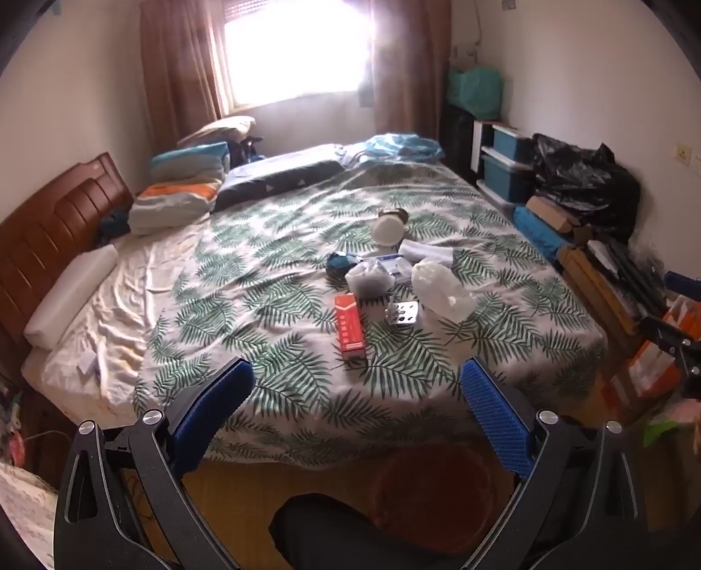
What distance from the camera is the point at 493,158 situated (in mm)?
1514

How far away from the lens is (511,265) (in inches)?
22.77

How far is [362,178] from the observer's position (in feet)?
3.376

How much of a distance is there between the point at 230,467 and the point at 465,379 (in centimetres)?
104.7

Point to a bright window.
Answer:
(294, 45)

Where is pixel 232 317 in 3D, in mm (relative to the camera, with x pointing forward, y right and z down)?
(586, -272, 74)

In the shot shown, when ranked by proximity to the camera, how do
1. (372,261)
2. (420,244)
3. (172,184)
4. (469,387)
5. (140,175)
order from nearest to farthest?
(469,387) → (372,261) → (420,244) → (172,184) → (140,175)

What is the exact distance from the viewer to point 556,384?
1.385 ft

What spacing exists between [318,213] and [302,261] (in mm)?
259

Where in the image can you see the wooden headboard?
(55,228)

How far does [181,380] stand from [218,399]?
0.498 m

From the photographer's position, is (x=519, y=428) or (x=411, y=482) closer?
(x=519, y=428)

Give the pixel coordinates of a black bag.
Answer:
(583, 183)

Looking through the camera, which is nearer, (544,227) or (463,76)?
(544,227)

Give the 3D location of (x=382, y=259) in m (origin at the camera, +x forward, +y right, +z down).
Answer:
(0.637, 0.075, -0.059)

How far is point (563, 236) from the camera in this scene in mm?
1011

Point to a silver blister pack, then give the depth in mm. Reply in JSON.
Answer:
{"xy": [404, 313], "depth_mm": 520}

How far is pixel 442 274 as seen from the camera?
1.577 ft

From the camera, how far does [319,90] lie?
5.937 feet

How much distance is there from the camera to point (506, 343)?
1.429 feet

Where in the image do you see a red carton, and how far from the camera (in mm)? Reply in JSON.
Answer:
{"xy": [350, 325], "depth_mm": 486}

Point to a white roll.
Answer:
(426,252)

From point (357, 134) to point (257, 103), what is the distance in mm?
891
